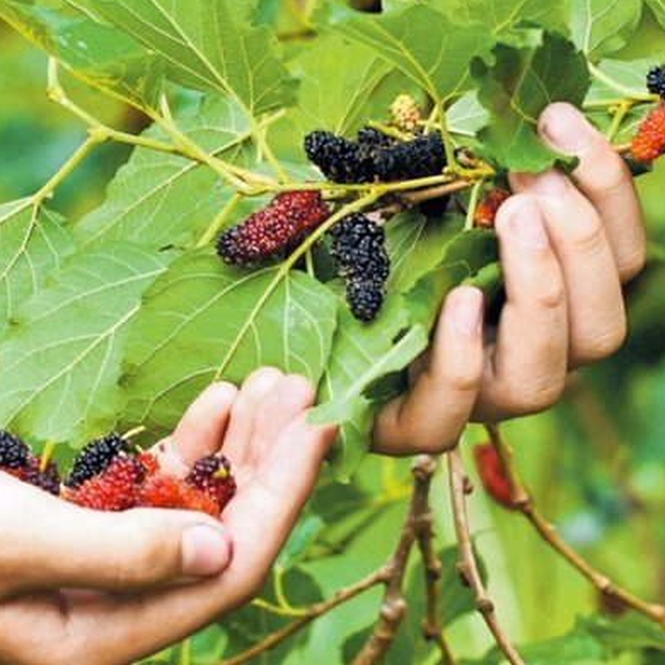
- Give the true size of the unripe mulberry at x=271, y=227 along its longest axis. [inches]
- Measured along its longest side, the unripe mulberry at x=271, y=227 is about 1.2 inches.
